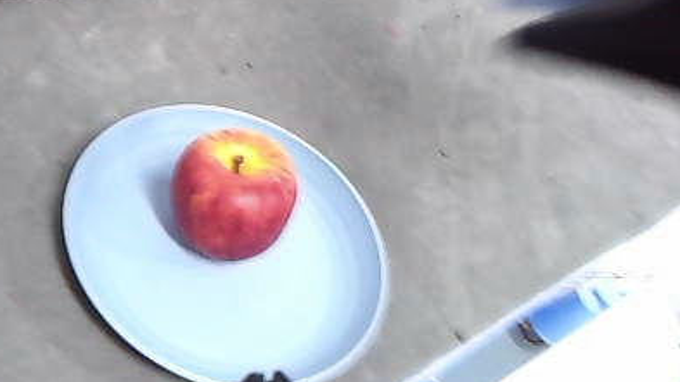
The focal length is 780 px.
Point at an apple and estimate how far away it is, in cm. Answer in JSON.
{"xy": [236, 182], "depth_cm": 44.0}
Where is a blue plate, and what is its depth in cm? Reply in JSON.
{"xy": [296, 308], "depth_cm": 47.1}
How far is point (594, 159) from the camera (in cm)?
66.8
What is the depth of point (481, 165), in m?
0.613
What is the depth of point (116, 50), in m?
0.539
